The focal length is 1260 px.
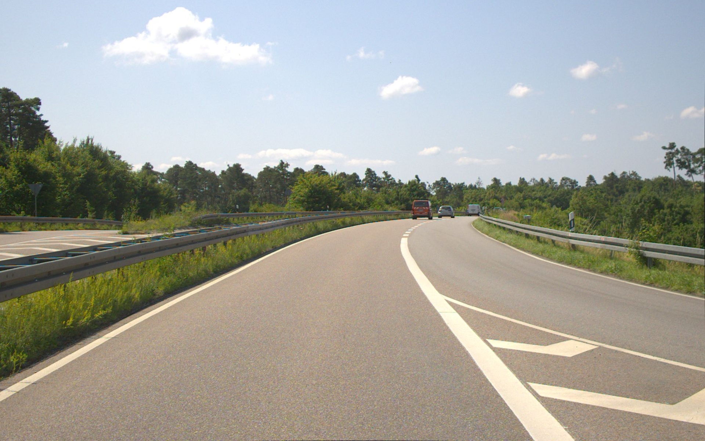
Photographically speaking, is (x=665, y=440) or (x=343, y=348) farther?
(x=343, y=348)

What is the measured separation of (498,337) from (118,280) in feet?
19.2

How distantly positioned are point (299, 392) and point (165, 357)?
253cm

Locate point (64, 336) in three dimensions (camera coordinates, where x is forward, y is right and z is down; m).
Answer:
(12.97, -2.95, 1.24)

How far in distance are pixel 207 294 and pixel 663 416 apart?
12260 millimetres

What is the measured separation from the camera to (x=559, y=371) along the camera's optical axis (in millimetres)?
11322

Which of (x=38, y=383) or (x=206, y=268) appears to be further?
(x=206, y=268)

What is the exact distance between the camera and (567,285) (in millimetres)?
23764

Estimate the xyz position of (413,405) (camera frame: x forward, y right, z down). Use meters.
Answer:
(9.30, 0.47, 1.39)

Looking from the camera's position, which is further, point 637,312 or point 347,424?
point 637,312

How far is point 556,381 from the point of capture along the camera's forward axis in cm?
1063

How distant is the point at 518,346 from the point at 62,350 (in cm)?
467

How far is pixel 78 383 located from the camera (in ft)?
34.0

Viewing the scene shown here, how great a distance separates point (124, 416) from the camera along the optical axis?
8745mm

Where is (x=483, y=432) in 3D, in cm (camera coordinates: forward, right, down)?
(827, 88, 141)

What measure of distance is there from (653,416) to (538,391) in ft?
4.25

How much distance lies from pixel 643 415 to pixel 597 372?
2148 millimetres

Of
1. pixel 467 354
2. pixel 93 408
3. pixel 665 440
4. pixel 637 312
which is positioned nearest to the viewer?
pixel 665 440

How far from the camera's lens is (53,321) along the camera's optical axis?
13.1m

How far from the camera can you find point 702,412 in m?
9.14

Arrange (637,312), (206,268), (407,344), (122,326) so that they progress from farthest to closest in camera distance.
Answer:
1. (206,268)
2. (637,312)
3. (122,326)
4. (407,344)

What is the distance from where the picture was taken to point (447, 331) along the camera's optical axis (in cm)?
1481

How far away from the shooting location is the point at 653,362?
1199 centimetres
